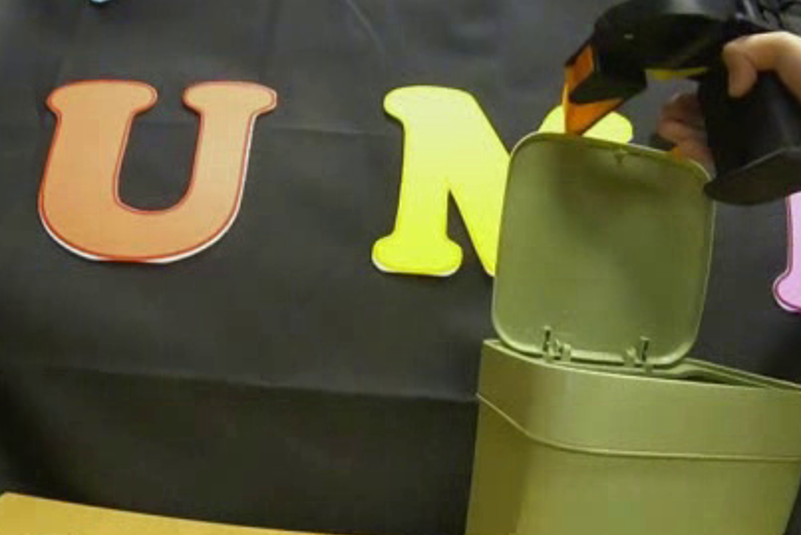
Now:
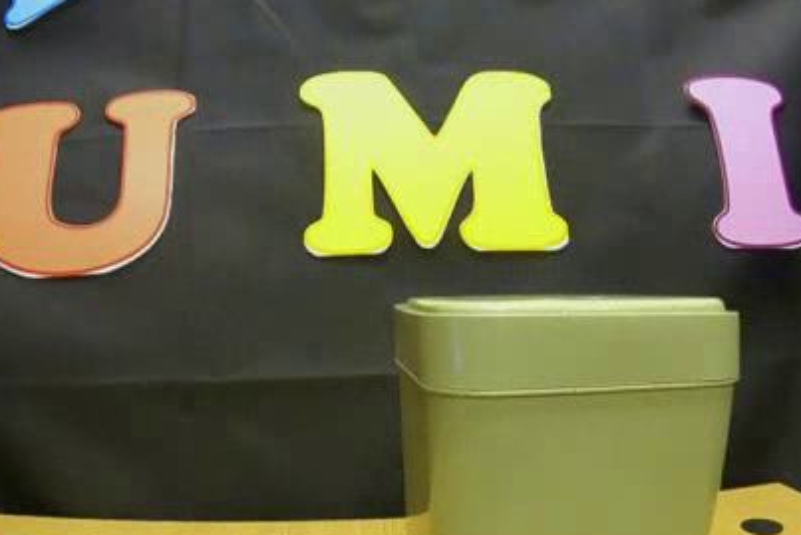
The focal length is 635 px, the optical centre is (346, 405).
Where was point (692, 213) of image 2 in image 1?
[755, 271]
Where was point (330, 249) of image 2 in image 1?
[397, 265]
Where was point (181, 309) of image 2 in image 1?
[240, 309]
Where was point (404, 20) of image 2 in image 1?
[495, 41]
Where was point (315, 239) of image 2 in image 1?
[383, 253]
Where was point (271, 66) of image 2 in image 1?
[356, 72]
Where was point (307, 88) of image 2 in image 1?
[391, 99]
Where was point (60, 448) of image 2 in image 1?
[96, 436]
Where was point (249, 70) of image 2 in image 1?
[333, 73]
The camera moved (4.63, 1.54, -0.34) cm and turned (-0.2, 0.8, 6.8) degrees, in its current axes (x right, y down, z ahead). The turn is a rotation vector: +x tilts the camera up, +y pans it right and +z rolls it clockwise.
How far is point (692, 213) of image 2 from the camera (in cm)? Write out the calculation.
Match in image 1: (755, 271)
Lens distortion: too large to triangulate
Estimated depth ≈ 70.7 cm
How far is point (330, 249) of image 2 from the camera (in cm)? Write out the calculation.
Match in image 1: (397, 265)
Lens distortion: too large to triangulate
Estimated depth ≈ 71.9 cm
